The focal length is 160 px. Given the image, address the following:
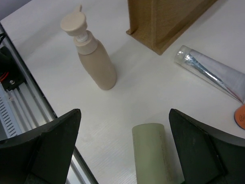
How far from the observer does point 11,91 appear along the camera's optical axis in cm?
51.1

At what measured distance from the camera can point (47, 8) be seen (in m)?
0.655

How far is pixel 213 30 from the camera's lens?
0.455 meters

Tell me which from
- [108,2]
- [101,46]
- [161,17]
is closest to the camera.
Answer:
[101,46]

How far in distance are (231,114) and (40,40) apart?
25.46 inches

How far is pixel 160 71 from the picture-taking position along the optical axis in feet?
1.426

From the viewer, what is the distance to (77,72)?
0.488 metres

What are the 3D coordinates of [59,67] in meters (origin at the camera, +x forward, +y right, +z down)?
(0.512, -0.203, -0.079)

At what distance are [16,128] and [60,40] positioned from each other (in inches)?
12.54

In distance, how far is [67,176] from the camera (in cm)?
37.2

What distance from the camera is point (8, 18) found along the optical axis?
2.230 feet

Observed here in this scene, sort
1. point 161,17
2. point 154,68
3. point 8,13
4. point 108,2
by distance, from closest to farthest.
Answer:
point 161,17 → point 154,68 → point 108,2 → point 8,13

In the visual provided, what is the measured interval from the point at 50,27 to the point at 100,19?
200mm

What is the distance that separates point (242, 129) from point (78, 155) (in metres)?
0.384

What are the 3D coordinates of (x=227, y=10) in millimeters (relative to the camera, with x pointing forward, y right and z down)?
(474, 324, -251)

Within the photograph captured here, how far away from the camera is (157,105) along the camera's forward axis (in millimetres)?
397

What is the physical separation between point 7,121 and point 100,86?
299mm

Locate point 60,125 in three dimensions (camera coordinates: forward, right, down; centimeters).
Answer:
(10.7, -4.2, 2.3)

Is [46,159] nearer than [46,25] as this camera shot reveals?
Yes

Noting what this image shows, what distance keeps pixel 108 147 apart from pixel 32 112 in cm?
25.5

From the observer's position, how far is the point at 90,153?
382 millimetres

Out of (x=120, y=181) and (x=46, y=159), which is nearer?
(x=46, y=159)

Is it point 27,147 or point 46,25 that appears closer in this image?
point 27,147
